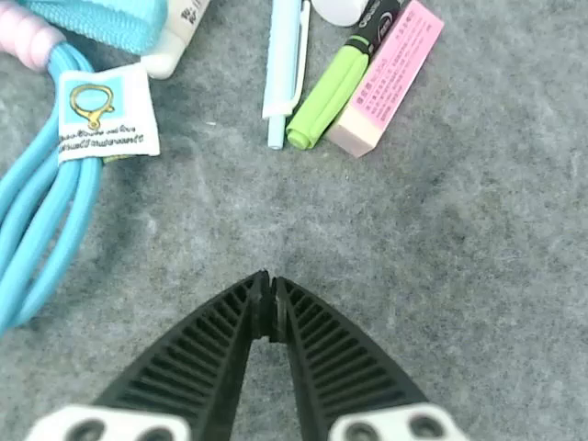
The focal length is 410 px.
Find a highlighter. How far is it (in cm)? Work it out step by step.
Position in the image: (336, 87)
Edge pixels: (331, 63), (359, 82)
Size in pixels = √((359 - 331)² + (82 - 63)²) = 34 px
Physical size ≈ 1.2 cm
Depth = focal length × physical size / size in pixels = 410 × 1.2 / 34 = 14.5 cm
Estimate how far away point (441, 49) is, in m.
0.163
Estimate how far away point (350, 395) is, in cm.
8.5
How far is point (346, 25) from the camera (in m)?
0.156
